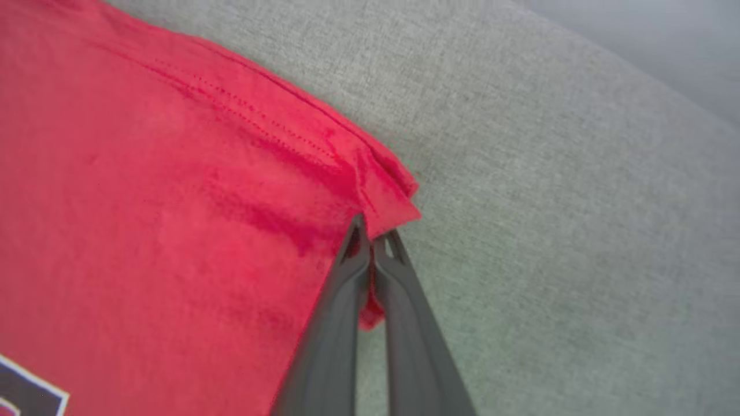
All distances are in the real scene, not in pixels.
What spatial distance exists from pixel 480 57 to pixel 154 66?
0.139 meters

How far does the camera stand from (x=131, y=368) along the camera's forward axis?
109 millimetres

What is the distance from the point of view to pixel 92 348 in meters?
0.109

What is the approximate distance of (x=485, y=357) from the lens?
0.118 meters

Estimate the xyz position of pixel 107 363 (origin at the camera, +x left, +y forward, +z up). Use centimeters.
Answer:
(10.6, 10.9, -6.5)

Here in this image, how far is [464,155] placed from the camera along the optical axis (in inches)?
4.72

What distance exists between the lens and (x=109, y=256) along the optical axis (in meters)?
0.111

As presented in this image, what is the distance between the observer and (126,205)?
0.112m

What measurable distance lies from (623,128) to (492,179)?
7.1 cm

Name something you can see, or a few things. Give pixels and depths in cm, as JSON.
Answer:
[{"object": "garment", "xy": [174, 203], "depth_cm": 11.3}]

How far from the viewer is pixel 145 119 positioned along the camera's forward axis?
0.370 ft

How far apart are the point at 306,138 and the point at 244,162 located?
0.027 metres

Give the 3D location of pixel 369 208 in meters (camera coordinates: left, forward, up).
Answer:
(0.000, 0.106, -0.002)

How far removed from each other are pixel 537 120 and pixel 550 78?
2.2 cm

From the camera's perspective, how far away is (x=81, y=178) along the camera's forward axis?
111mm
